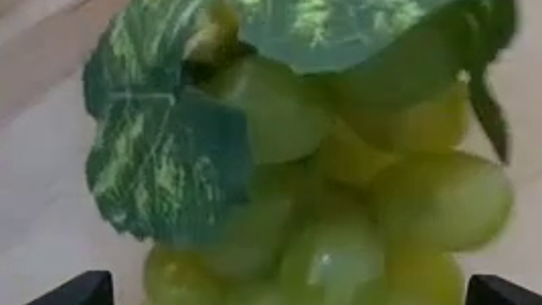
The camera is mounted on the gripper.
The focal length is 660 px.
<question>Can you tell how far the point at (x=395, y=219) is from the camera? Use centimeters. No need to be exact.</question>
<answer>Looks like 11 centimeters.</answer>
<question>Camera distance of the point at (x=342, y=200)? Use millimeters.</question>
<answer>Somewhere near 111 millimeters.</answer>
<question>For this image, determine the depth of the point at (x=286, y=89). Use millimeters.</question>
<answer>Somewhere near 96 millimeters.</answer>
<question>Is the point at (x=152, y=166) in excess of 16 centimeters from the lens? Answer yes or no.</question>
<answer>no</answer>
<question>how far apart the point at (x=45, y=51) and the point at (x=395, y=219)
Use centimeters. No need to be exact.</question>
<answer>Estimated: 10 centimeters.</answer>
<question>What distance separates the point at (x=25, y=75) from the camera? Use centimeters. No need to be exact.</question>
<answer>That's 16 centimeters.</answer>
